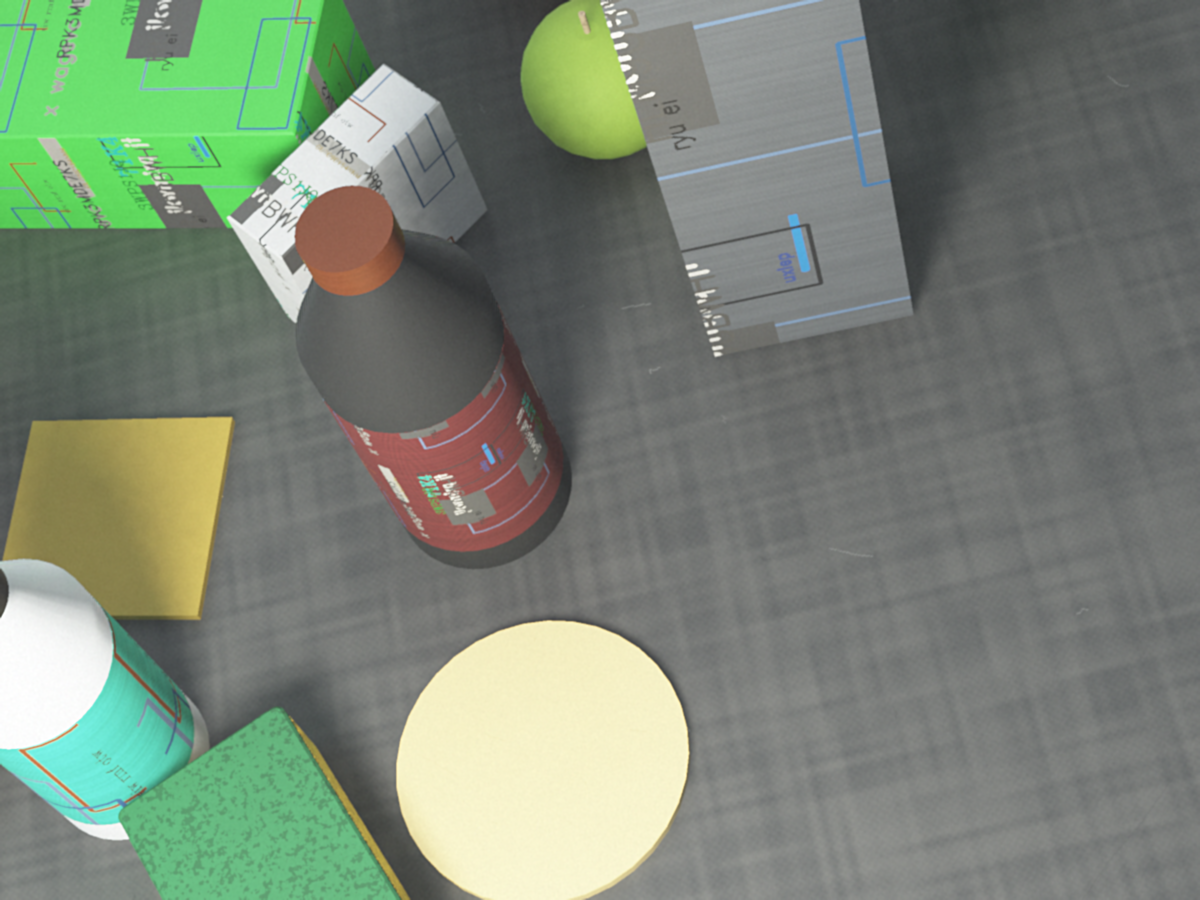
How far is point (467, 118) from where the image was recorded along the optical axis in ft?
3.045

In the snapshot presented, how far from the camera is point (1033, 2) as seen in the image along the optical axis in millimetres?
900

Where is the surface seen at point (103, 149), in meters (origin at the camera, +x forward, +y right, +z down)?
(0.887, -0.182, -0.110)

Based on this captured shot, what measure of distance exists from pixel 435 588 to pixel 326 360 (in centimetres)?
13.1

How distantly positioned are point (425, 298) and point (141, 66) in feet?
0.742

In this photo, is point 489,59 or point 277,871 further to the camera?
point 489,59

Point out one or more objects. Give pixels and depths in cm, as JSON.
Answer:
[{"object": "coaster", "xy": [543, 763], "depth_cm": 79.4}]

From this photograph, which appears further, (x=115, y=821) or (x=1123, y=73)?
(x=1123, y=73)

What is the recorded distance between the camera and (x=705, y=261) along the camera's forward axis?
802 millimetres

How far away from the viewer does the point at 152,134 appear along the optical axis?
87.4 cm

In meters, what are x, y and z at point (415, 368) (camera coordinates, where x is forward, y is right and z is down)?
(0.727, -0.056, -0.025)

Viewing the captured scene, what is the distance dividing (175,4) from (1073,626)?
0.401 metres

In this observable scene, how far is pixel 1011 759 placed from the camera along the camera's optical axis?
30.20 inches

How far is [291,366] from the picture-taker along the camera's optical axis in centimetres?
89.2

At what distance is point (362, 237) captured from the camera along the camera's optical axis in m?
0.701

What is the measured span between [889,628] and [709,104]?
0.188 metres

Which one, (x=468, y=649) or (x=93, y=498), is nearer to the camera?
(x=468, y=649)

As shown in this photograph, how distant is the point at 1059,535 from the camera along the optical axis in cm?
79.9
